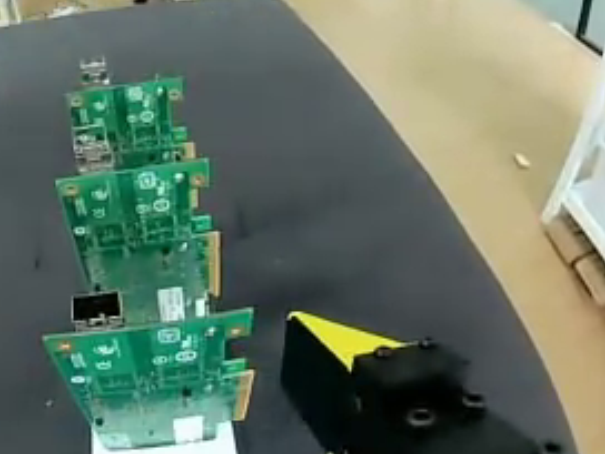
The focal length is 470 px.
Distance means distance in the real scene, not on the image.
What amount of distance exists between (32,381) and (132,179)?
0.542ft

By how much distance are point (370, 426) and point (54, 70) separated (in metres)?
0.604

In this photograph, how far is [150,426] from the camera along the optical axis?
190 millimetres

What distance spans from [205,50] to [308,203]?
0.313 meters

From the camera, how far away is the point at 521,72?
2262 mm

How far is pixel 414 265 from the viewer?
14.10 inches

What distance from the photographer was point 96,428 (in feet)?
0.593

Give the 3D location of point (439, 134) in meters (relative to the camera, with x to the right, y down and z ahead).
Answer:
(0.559, -0.334, 1.795)

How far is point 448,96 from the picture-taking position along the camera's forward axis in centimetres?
200.3

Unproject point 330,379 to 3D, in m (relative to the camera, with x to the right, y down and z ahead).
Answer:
(0.007, 0.031, 0.093)

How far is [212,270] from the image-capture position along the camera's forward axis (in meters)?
0.242

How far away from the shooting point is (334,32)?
2370mm

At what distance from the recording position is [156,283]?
0.773 ft

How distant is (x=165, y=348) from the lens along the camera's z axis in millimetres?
145

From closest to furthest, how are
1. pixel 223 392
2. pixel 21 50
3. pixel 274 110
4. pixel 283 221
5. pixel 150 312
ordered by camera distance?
1. pixel 223 392
2. pixel 150 312
3. pixel 283 221
4. pixel 274 110
5. pixel 21 50

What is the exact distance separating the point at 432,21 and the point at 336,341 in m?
2.913

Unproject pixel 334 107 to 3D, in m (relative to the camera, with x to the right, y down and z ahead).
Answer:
(0.039, -0.126, 0.504)

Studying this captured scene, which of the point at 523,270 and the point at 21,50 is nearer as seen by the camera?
the point at 21,50

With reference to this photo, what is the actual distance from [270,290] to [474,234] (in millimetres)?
1251

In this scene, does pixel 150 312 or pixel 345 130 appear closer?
pixel 150 312

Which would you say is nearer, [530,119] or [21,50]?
[21,50]

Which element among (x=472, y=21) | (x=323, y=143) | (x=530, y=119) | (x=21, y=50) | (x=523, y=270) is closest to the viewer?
(x=323, y=143)

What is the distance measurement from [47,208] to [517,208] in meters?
1.543
